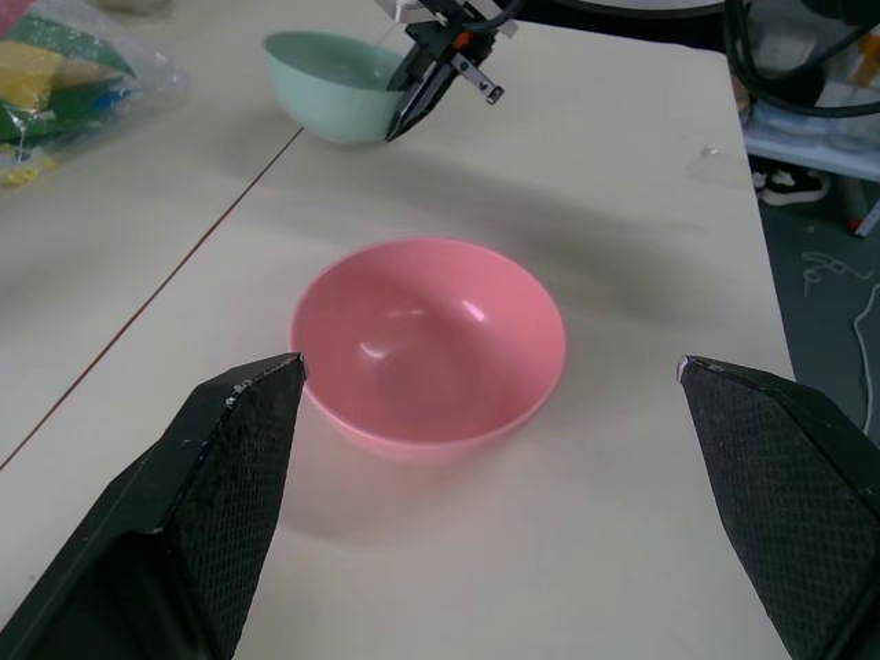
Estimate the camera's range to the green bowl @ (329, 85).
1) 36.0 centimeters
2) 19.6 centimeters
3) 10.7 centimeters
1
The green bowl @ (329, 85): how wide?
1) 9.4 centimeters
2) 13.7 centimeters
1
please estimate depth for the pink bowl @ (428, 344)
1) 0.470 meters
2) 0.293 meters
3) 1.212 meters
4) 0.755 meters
2
